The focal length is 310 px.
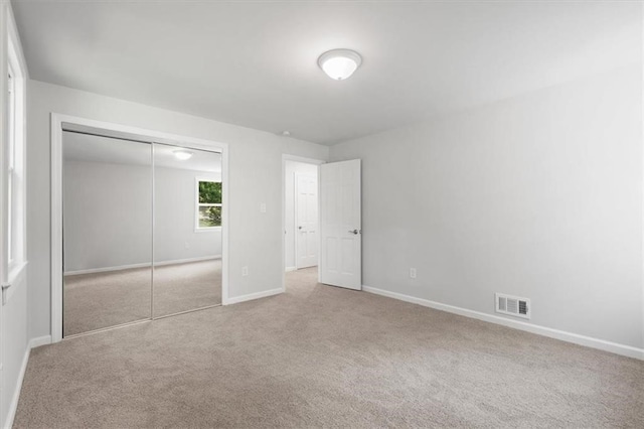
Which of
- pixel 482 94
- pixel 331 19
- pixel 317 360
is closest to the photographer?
pixel 331 19

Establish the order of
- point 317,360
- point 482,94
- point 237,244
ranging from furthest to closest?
point 237,244 > point 482,94 > point 317,360

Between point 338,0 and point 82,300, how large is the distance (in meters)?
3.44

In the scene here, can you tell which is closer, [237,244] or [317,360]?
[317,360]

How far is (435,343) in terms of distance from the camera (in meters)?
2.83

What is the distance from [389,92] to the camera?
305 centimetres

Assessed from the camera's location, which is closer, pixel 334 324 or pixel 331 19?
pixel 331 19

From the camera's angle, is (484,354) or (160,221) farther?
(160,221)

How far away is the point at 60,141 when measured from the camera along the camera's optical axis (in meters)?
2.87

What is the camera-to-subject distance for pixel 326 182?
5168mm

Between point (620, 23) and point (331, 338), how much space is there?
3.16 meters

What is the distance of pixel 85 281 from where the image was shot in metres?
3.08

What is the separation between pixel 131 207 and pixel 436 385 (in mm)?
3369

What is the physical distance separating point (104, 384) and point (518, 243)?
3804mm

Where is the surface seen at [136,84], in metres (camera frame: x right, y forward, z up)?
(-1.69, 2.83, 1.19)

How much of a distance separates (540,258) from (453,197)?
1.09 m

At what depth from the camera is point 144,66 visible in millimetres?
2523

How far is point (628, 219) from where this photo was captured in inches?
102

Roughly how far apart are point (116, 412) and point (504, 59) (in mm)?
3624

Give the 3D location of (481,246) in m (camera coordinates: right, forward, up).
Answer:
(1.80, 3.49, -0.36)

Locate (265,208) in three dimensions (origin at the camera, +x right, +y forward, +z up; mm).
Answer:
(-816, 4449, 79)

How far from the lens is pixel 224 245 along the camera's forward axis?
4.00m

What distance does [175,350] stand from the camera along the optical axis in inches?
106
